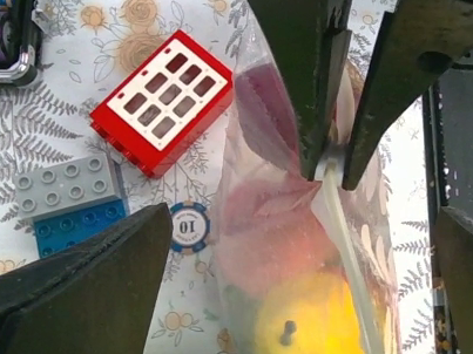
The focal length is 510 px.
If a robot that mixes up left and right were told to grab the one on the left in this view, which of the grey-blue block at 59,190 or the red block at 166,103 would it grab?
The red block.

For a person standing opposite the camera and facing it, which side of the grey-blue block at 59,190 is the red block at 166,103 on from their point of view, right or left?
Left.

